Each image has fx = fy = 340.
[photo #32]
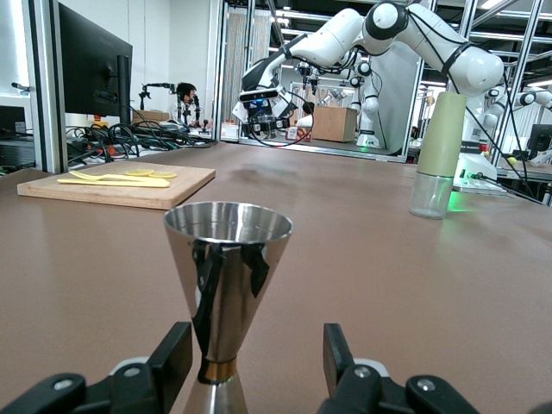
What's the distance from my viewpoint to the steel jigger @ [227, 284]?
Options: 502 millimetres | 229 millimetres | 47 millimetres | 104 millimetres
104 millimetres
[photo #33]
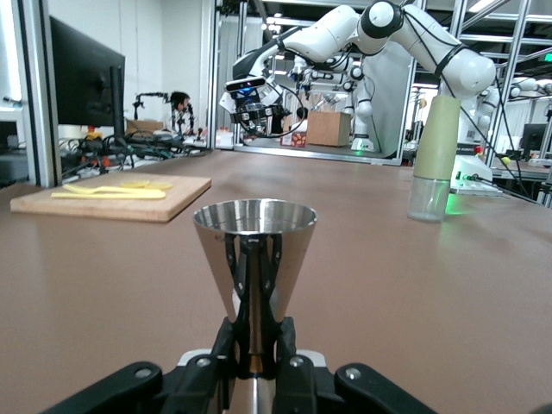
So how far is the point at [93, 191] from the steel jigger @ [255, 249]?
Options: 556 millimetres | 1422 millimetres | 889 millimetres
556 millimetres
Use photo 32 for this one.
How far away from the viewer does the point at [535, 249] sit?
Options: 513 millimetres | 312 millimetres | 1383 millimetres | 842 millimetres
513 millimetres
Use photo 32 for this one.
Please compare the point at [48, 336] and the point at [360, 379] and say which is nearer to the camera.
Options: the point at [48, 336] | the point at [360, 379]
the point at [360, 379]
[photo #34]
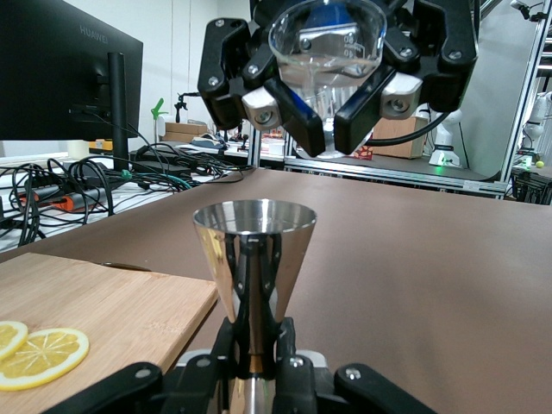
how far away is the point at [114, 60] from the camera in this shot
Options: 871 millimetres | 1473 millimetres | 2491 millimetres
871 millimetres
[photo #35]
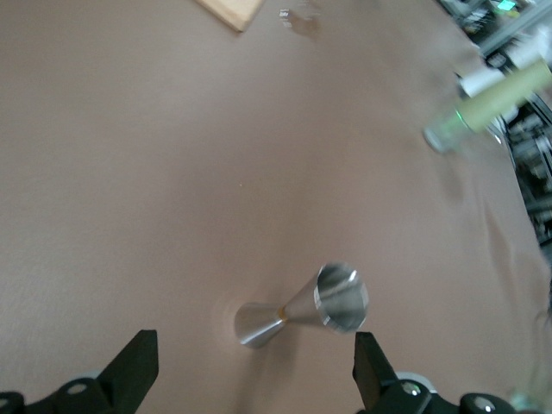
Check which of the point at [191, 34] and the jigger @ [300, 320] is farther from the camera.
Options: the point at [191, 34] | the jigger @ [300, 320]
the point at [191, 34]
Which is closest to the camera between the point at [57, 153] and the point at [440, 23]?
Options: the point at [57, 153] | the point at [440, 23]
the point at [57, 153]
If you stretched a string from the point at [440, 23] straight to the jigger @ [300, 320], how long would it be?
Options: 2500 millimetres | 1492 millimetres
1492 millimetres
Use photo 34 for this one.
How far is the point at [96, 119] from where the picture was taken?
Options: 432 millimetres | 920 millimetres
920 millimetres
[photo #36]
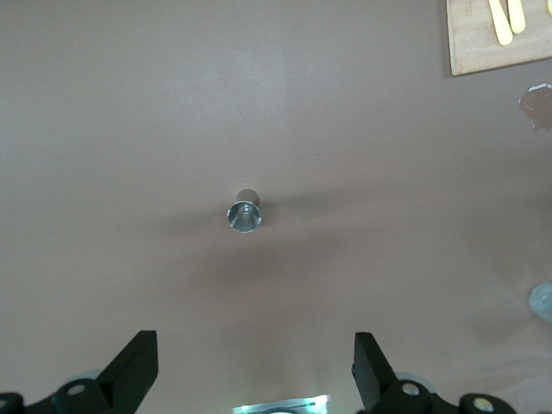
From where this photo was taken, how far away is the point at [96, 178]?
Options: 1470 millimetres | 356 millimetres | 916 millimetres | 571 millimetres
571 millimetres
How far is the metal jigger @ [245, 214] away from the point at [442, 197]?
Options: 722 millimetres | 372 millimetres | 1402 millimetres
372 millimetres
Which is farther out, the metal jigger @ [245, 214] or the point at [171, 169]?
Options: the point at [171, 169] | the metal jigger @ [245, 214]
the point at [171, 169]
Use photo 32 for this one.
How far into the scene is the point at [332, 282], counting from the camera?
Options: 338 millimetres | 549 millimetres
338 millimetres
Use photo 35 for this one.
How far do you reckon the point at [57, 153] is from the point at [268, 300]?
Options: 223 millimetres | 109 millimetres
223 millimetres
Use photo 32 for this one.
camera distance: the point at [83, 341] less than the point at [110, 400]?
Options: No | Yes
No
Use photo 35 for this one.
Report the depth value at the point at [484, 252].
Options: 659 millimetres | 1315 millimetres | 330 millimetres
659 millimetres
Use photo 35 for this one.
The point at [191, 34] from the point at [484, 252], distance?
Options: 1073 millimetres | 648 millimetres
648 millimetres
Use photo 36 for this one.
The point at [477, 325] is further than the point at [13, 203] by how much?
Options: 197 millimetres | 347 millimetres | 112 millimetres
112 millimetres
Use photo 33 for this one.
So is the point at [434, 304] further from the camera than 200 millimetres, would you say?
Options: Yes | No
Yes
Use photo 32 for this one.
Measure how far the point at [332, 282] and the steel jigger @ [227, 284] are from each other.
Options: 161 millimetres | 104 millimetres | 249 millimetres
249 millimetres
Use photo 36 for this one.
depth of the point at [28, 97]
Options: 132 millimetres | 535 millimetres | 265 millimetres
535 millimetres
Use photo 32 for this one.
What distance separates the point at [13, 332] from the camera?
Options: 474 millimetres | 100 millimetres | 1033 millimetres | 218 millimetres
218 millimetres
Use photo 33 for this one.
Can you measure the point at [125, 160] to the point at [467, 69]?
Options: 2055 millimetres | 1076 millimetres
1076 millimetres
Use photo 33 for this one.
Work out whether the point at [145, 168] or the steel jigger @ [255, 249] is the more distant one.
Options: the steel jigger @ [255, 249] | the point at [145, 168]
the point at [145, 168]
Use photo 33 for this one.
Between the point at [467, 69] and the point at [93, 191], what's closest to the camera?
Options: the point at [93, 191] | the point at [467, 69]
the point at [93, 191]
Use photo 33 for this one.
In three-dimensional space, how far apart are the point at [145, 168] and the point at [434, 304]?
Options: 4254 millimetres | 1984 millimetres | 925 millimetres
925 millimetres
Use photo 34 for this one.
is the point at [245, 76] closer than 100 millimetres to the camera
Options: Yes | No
No
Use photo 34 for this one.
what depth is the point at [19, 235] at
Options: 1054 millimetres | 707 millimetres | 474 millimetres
474 millimetres
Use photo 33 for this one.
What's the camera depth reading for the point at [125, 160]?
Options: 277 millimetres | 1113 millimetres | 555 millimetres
1113 millimetres
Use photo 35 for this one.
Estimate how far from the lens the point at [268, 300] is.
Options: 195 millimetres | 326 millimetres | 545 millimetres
326 millimetres
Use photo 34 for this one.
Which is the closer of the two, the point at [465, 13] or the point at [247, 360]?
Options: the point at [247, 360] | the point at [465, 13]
the point at [247, 360]
